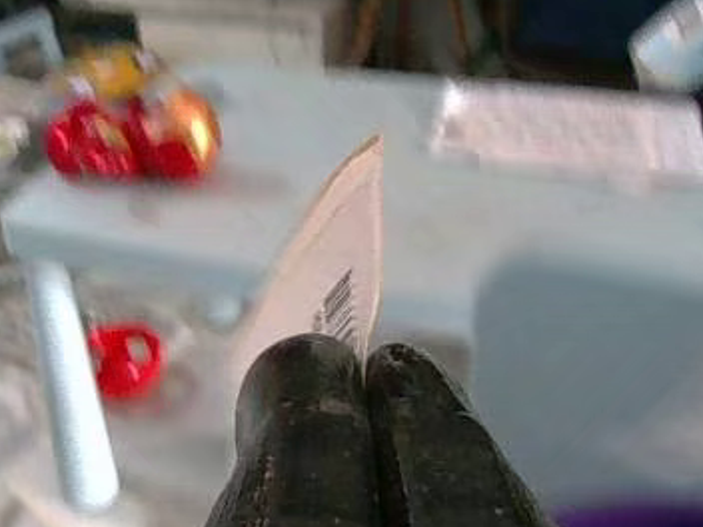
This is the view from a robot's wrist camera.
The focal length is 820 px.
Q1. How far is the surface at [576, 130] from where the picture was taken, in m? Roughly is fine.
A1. 1.00 m.

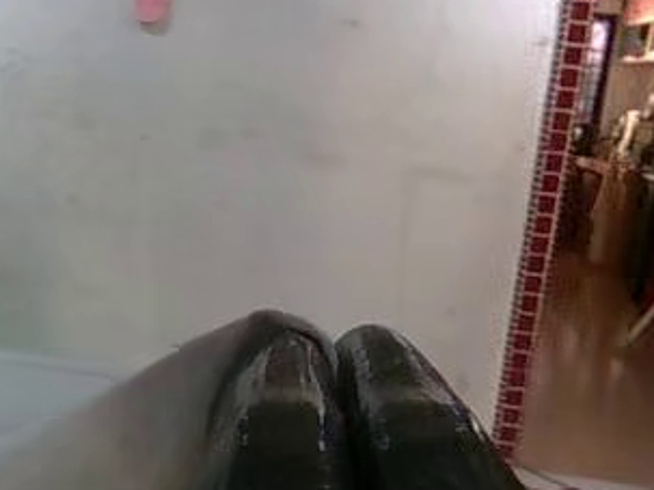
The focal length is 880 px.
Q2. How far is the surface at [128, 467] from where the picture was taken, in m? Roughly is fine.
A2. 0.10 m.

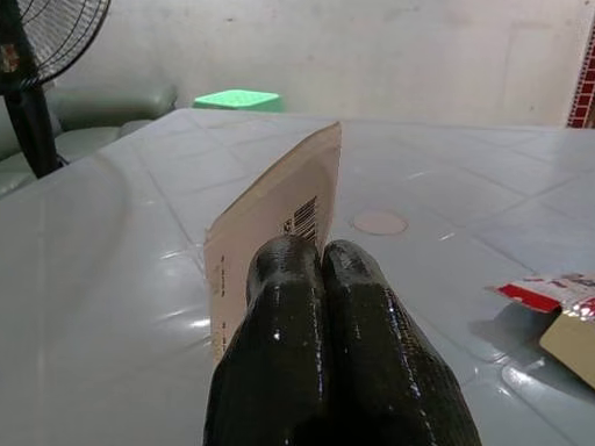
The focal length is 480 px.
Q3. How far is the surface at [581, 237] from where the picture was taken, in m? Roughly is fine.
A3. 0.41 m.

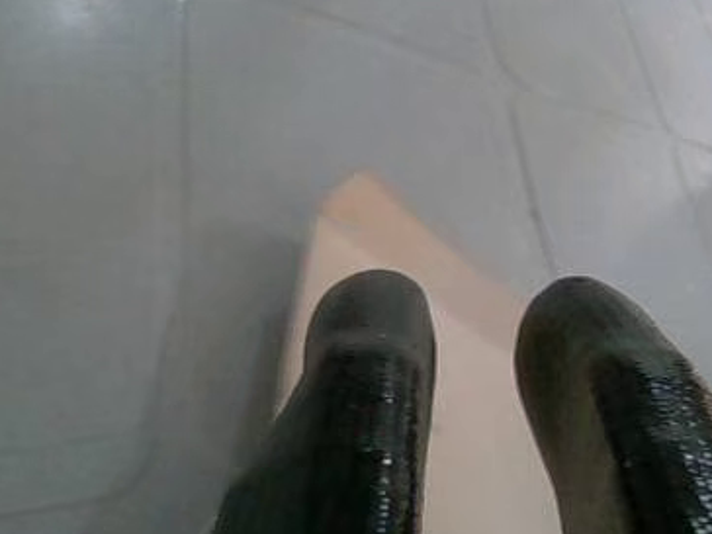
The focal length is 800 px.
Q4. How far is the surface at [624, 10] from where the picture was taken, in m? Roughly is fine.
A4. 0.35 m.

